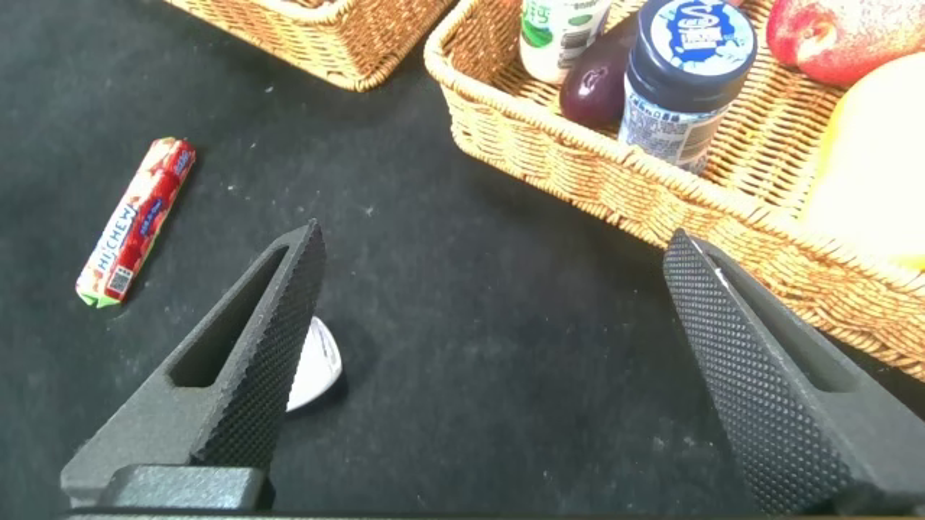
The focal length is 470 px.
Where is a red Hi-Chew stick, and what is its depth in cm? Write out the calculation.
Position in the image: (136, 218)
Edges: (92, 305), (181, 139)
Size in the image = √((181 - 92)² + (305 - 139)²) = 188 px
Physical size ≈ 13.3 cm
Distance from the camera = focal length · physical size / size in the image = 470 · 13.3 / 188 = 33.2 cm
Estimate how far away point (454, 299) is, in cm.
26.8
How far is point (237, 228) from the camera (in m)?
0.329
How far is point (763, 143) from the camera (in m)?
0.261
